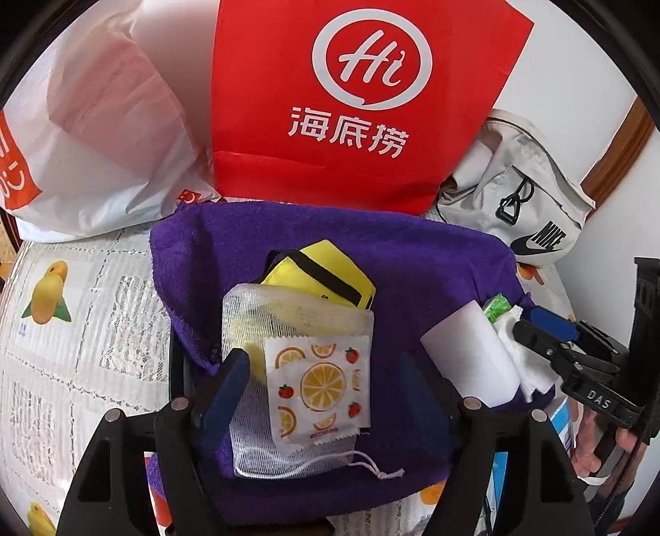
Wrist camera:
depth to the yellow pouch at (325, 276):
170 mm
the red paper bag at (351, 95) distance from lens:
145 mm
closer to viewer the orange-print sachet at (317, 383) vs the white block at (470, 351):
the orange-print sachet
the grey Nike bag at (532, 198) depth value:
217 mm
